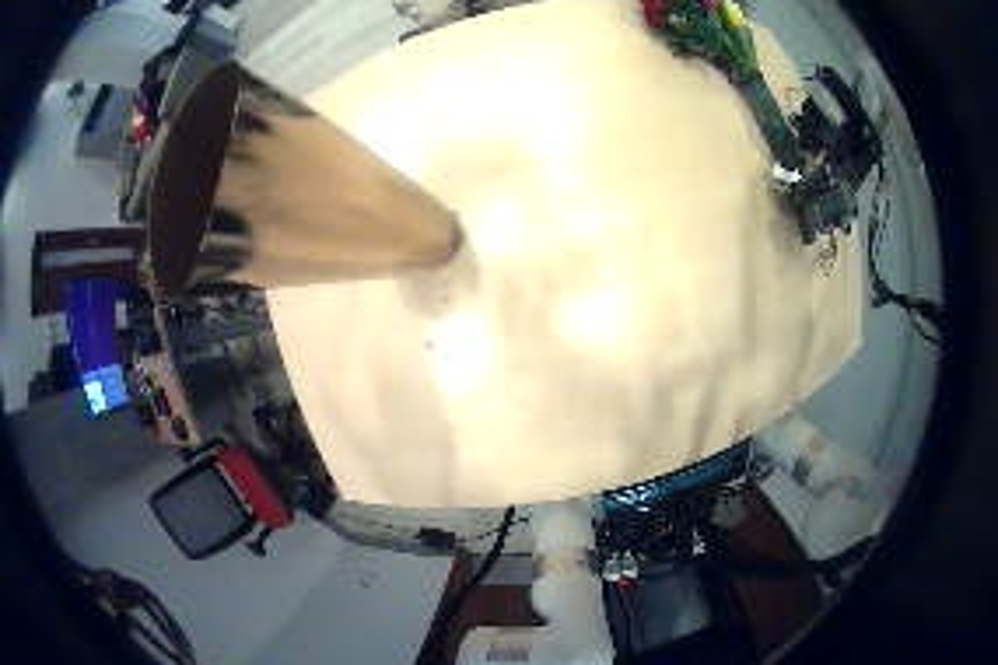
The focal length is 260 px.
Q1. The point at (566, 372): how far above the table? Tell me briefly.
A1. It's 0 mm up.

